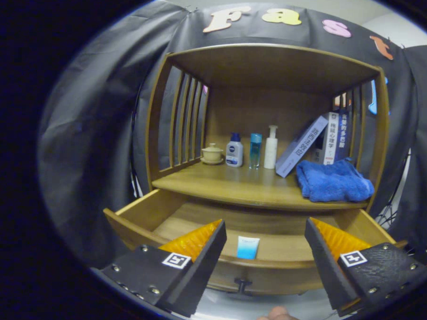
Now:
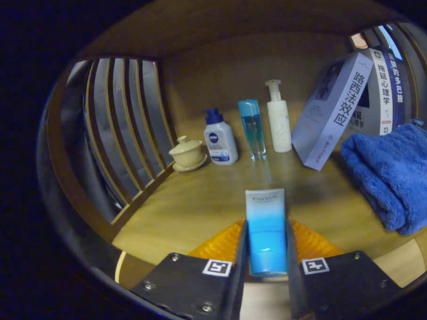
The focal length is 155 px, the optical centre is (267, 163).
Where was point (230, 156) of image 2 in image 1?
[238, 162]
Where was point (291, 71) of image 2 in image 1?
[287, 121]
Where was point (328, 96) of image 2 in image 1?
[298, 140]
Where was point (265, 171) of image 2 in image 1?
[255, 175]
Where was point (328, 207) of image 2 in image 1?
[279, 187]
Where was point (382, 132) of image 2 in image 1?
[325, 163]
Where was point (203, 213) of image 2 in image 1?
[218, 179]
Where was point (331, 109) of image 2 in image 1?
[295, 146]
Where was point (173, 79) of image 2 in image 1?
[216, 106]
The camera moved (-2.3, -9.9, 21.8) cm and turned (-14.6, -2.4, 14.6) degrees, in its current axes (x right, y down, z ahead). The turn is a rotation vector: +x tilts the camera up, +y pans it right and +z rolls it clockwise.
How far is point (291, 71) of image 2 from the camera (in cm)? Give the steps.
Same point in image 1: (287, 121)
Lens distortion: too large to triangulate
Depth ≈ 30.5 cm
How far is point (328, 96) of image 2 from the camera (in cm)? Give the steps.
Same point in image 1: (298, 140)
Lens distortion: too large to triangulate
Depth ≈ 23.0 cm
